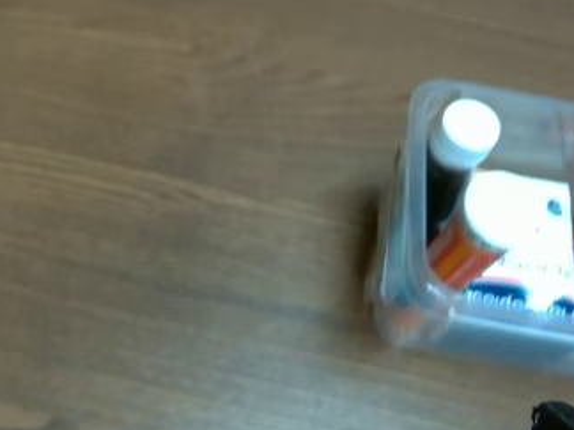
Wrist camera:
Would the white cap at pixel <468, 126> make it through a 70 mm-wide passage? True or false?
=> true
From the camera, how far is the white cap at pixel <468, 126>? A rough figure will do.
=> 282 mm
